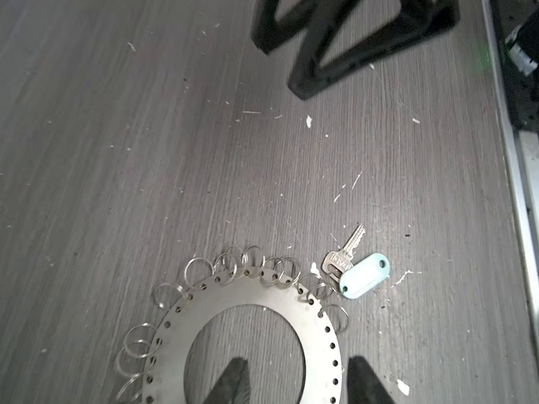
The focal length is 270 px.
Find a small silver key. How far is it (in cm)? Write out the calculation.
Pixel: (336, 263)
Edges: (329, 277), (361, 224)
Size in pixels = sqrt((361 - 329)^2 + (277 - 224)^2) = 62 px
True size: about 5.2 cm
Distance from the camera = focal length * true size / size in pixels = 270 * 5.2 / 62 = 22.6 cm
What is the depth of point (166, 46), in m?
0.276
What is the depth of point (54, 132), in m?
0.234
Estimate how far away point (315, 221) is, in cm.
23.8
